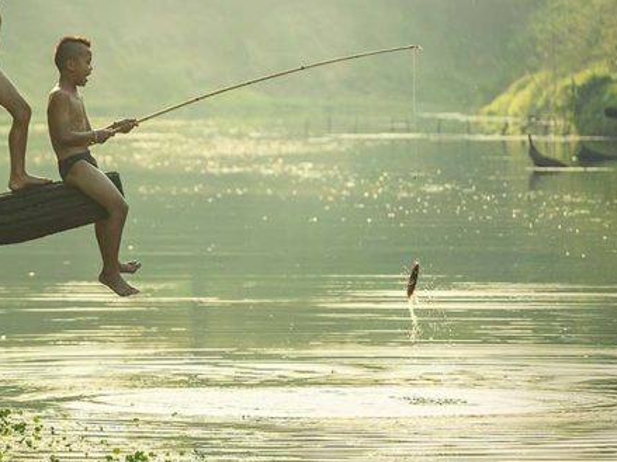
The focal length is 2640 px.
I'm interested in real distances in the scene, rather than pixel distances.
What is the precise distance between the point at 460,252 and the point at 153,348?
1931 cm

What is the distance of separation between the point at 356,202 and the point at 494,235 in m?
14.4

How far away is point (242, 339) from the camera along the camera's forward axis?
31.7 metres

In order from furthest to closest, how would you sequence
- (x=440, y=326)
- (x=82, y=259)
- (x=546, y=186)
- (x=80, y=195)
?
(x=546, y=186), (x=82, y=259), (x=440, y=326), (x=80, y=195)

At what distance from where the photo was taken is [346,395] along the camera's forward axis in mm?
25342

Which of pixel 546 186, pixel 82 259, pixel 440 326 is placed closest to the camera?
pixel 440 326

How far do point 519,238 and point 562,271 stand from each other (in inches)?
363

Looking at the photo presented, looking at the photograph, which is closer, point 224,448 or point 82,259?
point 224,448

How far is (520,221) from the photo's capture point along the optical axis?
58.3 m

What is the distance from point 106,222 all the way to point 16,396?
6.44m

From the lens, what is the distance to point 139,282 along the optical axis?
4141cm

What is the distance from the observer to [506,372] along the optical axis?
27414mm

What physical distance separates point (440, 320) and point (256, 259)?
1387cm

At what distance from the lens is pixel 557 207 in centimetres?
6323

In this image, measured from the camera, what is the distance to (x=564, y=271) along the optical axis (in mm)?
43415

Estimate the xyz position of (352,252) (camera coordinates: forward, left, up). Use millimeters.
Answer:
(49149, -811, -392)

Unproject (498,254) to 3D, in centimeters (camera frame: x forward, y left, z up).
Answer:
(4789, -343, -43)

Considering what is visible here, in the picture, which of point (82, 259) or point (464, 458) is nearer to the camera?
point (464, 458)

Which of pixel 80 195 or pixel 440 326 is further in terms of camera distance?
pixel 440 326

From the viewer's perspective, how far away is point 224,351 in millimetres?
30050

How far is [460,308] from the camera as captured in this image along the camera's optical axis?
36373 millimetres

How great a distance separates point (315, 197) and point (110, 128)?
5349 centimetres

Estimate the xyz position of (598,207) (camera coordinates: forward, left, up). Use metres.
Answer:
(63.01, -6.89, 0.57)
